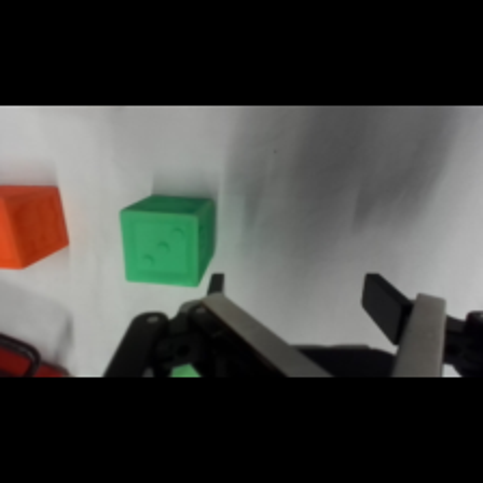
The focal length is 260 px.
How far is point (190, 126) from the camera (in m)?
0.202
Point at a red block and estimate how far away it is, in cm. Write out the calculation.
Position in the image: (33, 223)
Opposite edges: (34, 188), (34, 261)
Size in the image = 261 - 188 = 73 px
Actual size ≈ 5.8 cm
Distance from the camera = focal length × actual size / size in the image = 260 × 5.8 / 73 = 20.7 cm
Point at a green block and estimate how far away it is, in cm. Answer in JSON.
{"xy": [167, 240], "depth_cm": 17.7}
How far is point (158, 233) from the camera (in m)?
0.176
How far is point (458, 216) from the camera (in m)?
0.209
